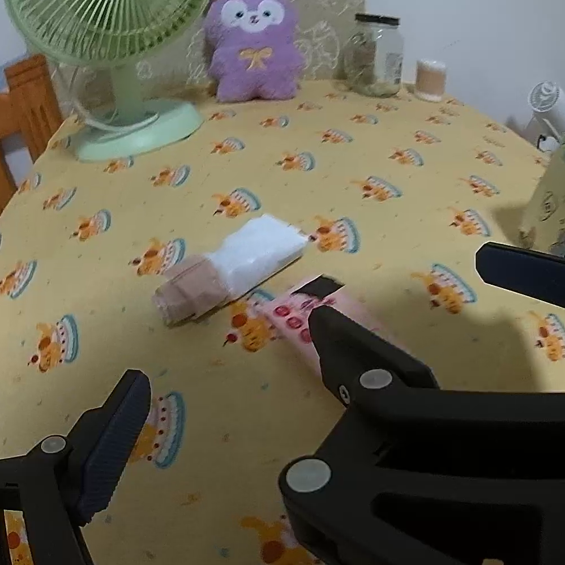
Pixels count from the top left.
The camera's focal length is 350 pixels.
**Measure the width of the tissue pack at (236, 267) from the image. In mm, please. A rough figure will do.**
30

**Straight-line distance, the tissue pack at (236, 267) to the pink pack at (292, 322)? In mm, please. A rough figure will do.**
43

